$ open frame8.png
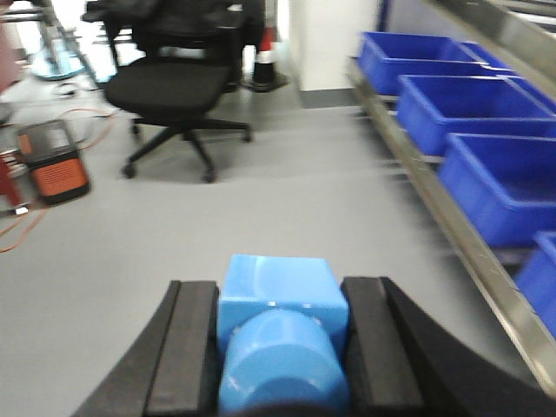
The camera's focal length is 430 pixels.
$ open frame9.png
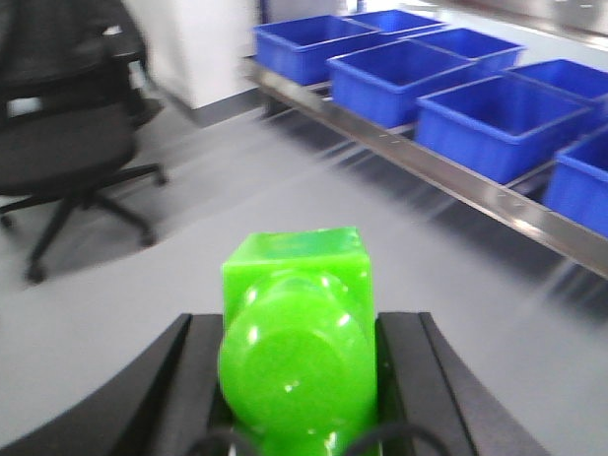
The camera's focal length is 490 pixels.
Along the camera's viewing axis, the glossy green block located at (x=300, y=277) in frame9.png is 0.10 meters out.
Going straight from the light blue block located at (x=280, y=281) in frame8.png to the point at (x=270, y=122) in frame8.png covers 2.29 meters.
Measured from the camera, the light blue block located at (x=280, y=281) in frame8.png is 0.11 meters away.
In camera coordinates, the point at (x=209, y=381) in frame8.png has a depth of 0.09 meters.
